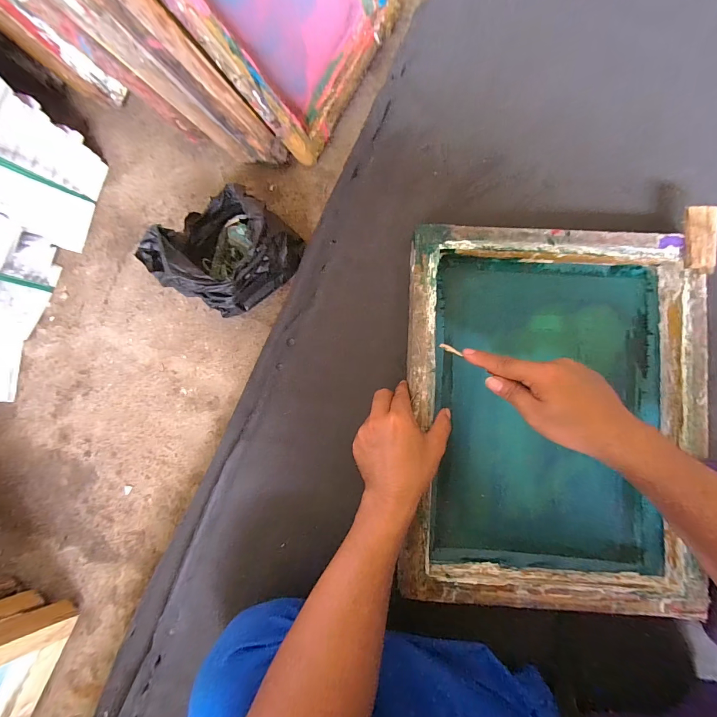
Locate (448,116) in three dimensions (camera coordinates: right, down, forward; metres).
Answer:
(0.125, -0.336, 0.460)

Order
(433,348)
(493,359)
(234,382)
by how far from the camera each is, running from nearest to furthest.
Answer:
1. (493,359)
2. (433,348)
3. (234,382)

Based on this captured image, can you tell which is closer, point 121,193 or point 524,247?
point 524,247

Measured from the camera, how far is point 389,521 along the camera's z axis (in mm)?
342

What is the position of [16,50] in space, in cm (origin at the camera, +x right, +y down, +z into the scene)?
(-48.3, -43.5, 46.9)

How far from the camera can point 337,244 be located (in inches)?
17.61

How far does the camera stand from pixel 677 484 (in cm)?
26.9

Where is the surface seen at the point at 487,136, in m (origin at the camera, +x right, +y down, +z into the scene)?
(0.182, -0.313, 0.468)

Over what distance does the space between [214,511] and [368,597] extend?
0.241 metres

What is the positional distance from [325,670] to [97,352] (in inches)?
21.09

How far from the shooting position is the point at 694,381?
402mm

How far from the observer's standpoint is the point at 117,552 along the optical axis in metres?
0.503

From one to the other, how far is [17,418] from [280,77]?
2.140 ft

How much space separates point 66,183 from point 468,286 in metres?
0.610

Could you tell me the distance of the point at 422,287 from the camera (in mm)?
419

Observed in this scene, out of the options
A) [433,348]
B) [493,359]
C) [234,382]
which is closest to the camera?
[493,359]

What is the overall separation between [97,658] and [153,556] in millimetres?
166

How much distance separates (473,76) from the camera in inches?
18.32

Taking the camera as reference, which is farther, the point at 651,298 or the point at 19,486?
the point at 19,486

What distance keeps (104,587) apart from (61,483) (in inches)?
6.75

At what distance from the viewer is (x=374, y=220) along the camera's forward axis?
0.447 meters

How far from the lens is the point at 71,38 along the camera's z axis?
0.385 meters

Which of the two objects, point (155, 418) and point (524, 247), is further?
point (155, 418)
